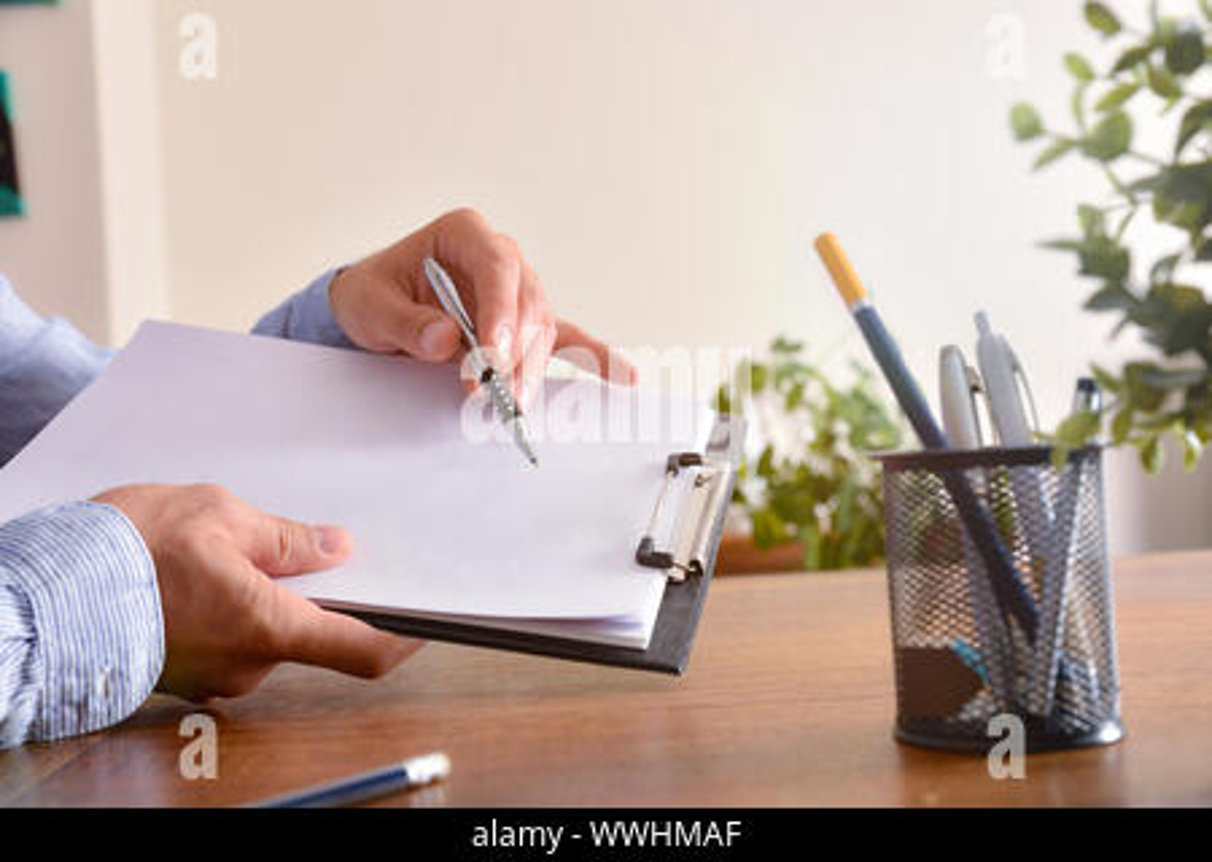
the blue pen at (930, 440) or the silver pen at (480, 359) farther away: the silver pen
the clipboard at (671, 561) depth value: 723 millimetres
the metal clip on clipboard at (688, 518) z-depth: 768 millimetres
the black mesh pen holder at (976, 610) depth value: 611 millimetres
